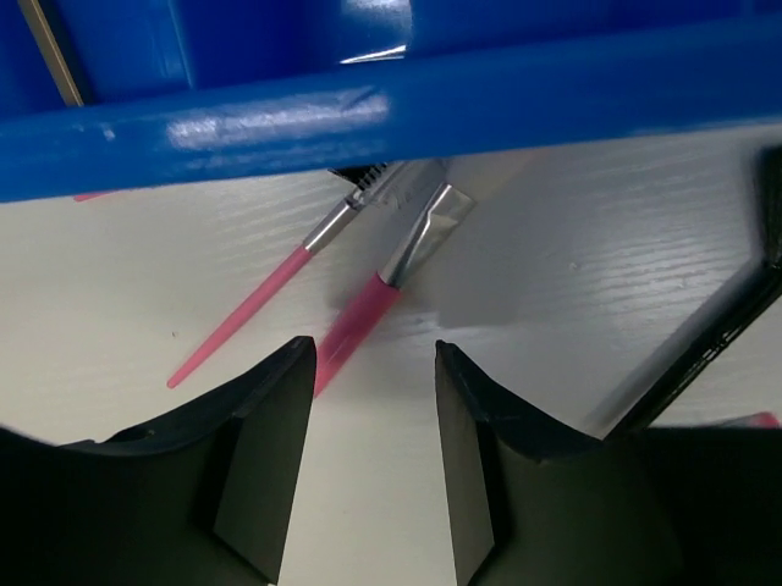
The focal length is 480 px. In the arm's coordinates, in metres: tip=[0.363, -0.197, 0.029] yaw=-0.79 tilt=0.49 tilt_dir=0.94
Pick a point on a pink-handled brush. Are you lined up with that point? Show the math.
Pink-handled brush: pixel (477, 177)
Where the gripper would land: (376, 331)
Error right in the picture: about 0.030 m
Error up in the picture: about 0.052 m
Picture right, in the arm's axes = (cos(yaw), sin(yaw)) = (cos(-0.79), sin(-0.79)) = (0.704, -0.710)
Picture up, in the arm's axes = (-sin(yaw), cos(yaw)) = (0.710, 0.704)
Move = error right * picture right + error up * picture up = 0.030 * (0.704, -0.710) + 0.052 * (0.710, 0.704) = (0.058, 0.015) m
New position = tip + move = (0.363, -0.197) + (0.058, 0.015) = (0.421, -0.182) m
Distance to move = sqrt(0.058^2 + 0.015^2) = 0.060 m
Lined up (within 0.02 m)? 0.060 >= 0.02, so no
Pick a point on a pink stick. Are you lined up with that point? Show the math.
Pink stick: pixel (291, 265)
Where the gripper would land: (376, 331)
Error right in the picture: about -0.028 m
Error up in the picture: about 0.022 m
Picture right, in the arm's axes = (cos(yaw), sin(yaw)) = (cos(-0.79), sin(-0.79)) = (0.704, -0.710)
Picture up, in the arm's axes = (-sin(yaw), cos(yaw)) = (0.710, 0.704)
Move = error right * picture right + error up * picture up = -0.028 * (0.704, -0.710) + 0.022 * (0.710, 0.704) = (-0.004, 0.035) m
New position = tip + move = (0.363, -0.197) + (-0.004, 0.035) = (0.359, -0.162) m
Distance to move = sqrt((-0.004)^2 + 0.035^2) = 0.035 m
Lined up (within 0.02 m)? 0.035 >= 0.02, so no
